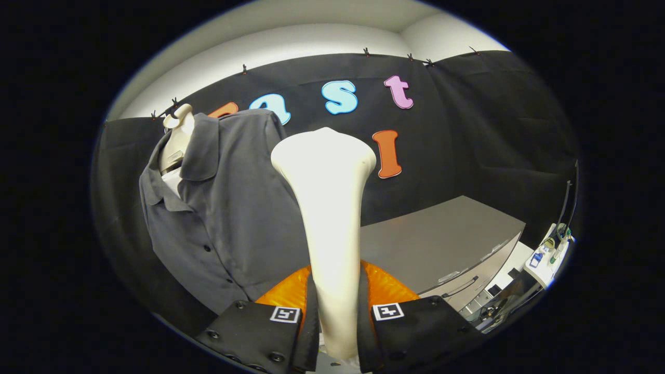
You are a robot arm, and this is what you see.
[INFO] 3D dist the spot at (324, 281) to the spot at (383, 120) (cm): 115.3
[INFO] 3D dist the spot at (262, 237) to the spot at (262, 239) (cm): 0.6
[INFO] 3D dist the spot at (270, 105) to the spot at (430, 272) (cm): 115.2
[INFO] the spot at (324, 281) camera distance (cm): 10.2
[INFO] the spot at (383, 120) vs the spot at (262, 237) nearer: spot at (262, 237)
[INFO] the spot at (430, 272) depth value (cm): 28.6
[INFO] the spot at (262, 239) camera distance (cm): 28.1
